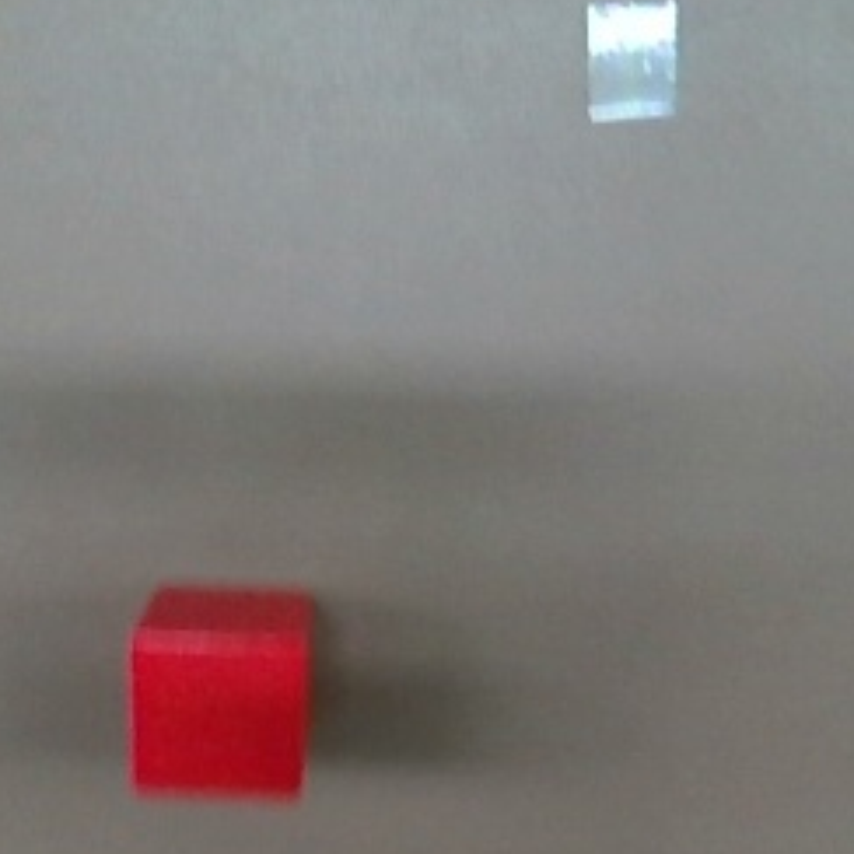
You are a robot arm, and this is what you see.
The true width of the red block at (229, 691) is 2 inches.
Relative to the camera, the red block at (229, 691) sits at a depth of 14 inches.
